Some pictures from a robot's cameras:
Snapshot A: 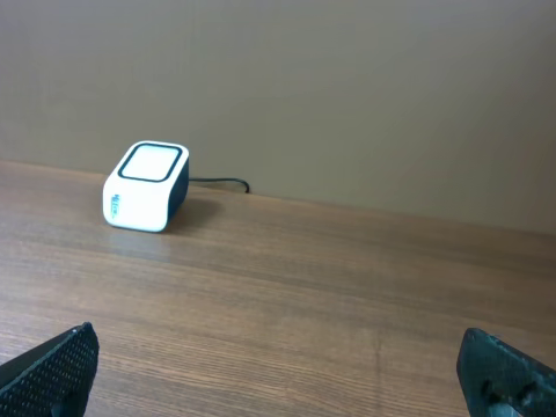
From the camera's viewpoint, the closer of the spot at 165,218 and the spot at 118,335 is the spot at 118,335.
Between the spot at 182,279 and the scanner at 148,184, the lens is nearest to the spot at 182,279.
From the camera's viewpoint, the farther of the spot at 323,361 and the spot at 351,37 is the spot at 351,37.
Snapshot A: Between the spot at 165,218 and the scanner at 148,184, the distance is 4.8 cm.
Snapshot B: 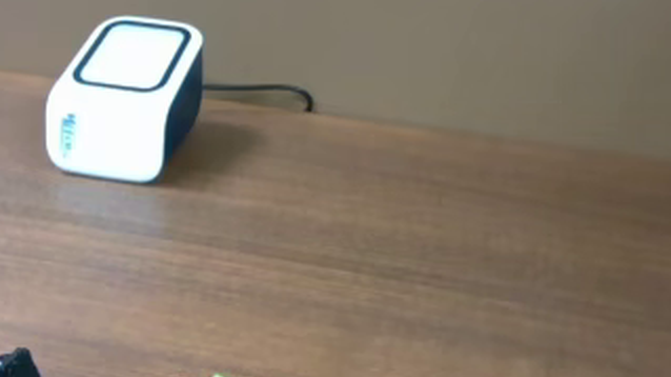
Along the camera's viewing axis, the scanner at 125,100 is 48.6 cm out.
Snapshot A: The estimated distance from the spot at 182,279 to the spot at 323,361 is 17.7 cm.
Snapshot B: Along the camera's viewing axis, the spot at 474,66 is 59.5 cm out.
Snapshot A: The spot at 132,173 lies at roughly 50.0 cm from the camera.
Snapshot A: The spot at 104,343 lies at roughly 32.2 cm from the camera.
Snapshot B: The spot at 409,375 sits 35.4 cm from the camera.
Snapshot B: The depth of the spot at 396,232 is 47.1 cm.
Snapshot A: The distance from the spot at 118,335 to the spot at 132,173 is 23.8 cm.
